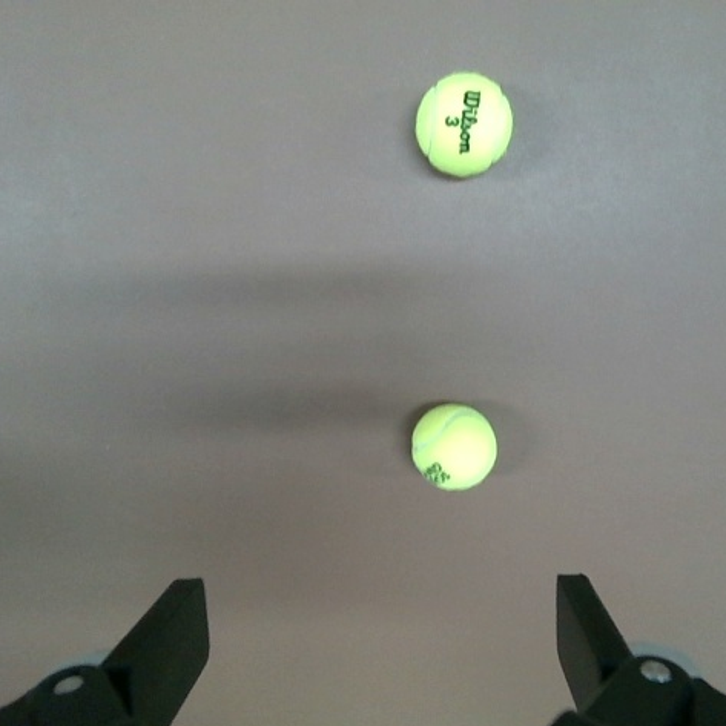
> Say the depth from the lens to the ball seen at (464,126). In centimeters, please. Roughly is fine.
That's 39 cm.
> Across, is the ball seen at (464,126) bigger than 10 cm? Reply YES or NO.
NO
